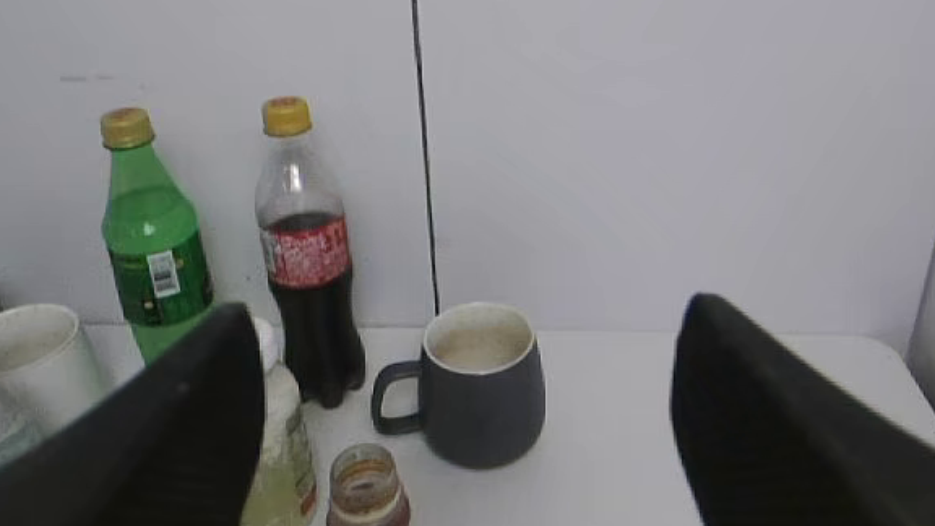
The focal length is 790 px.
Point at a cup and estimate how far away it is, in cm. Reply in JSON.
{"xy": [492, 419], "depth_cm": 51.4}
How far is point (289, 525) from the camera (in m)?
0.491
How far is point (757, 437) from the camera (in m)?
0.092
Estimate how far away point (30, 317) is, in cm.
58.4
